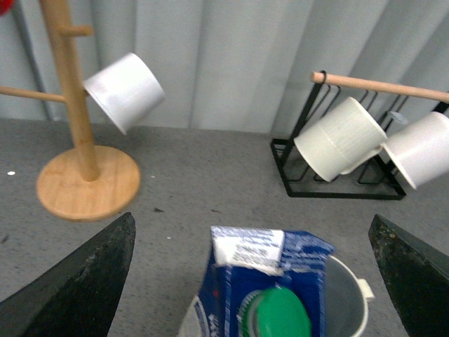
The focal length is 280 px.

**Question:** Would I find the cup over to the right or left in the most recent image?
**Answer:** left

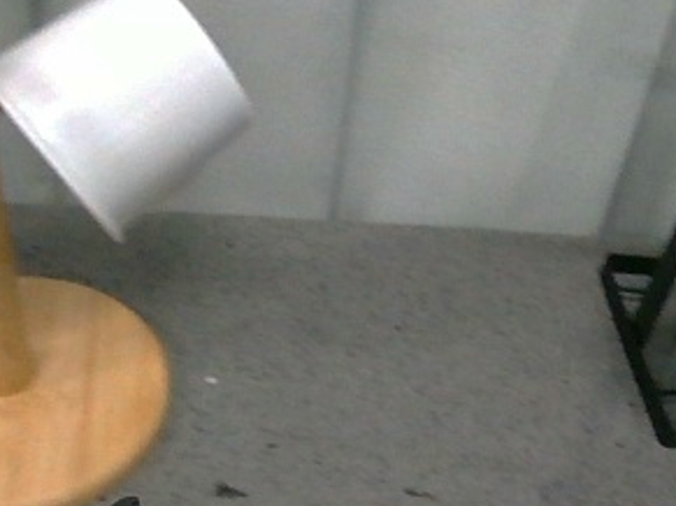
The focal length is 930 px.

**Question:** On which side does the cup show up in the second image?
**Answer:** left

